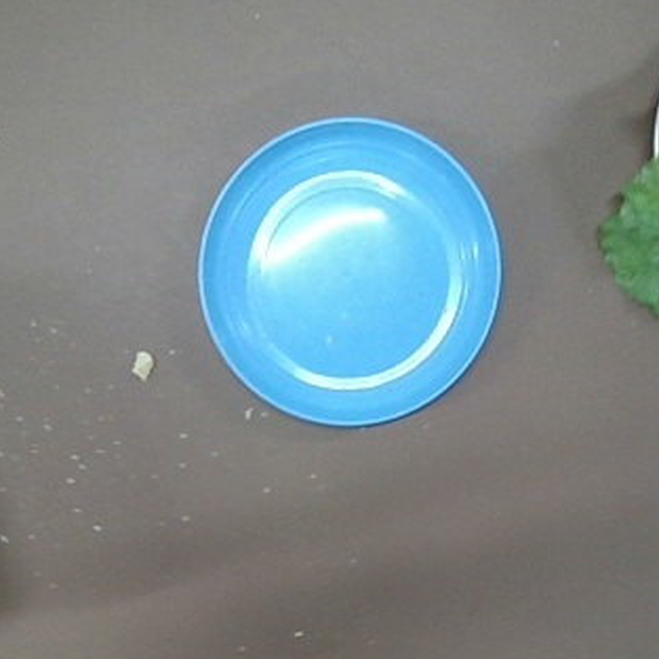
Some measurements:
### Can you tell whether the plate at (x=348, y=245) is broader than 40 cm?
Nope.

